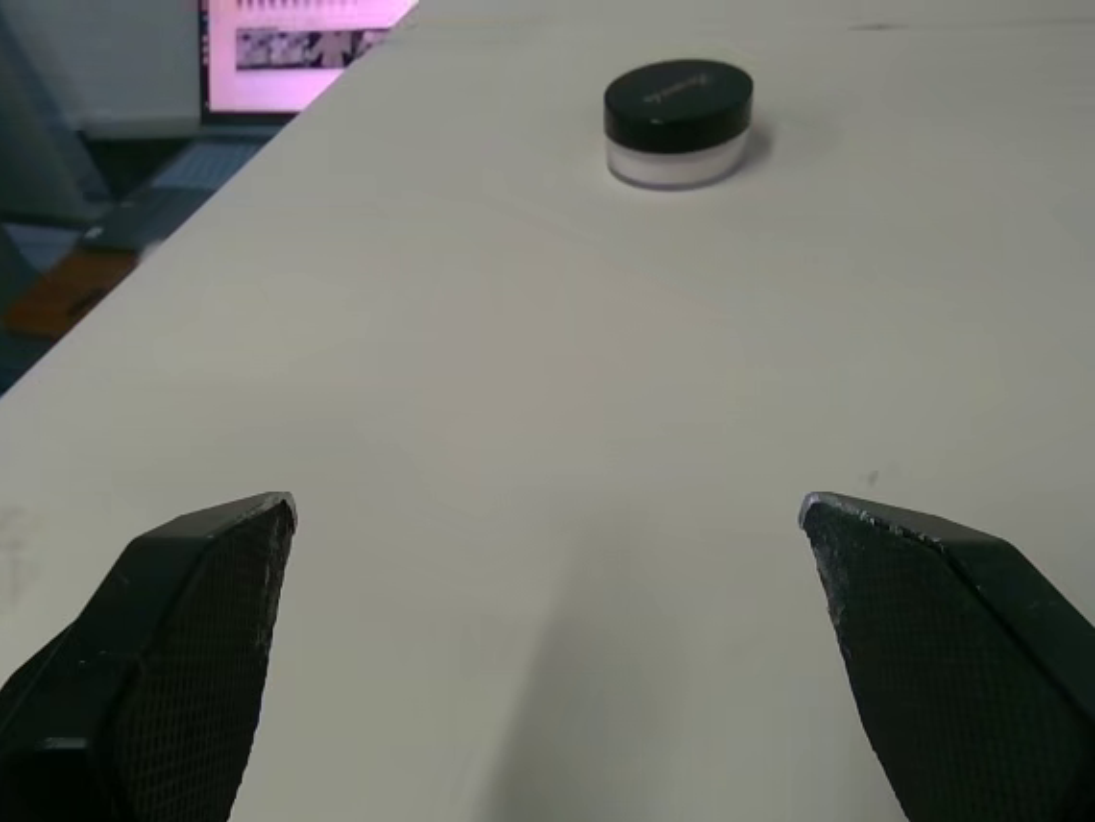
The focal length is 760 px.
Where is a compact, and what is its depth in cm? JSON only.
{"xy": [679, 116], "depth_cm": 26.3}
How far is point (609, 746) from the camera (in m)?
0.142
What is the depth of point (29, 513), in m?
0.223
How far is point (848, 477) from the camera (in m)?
0.170
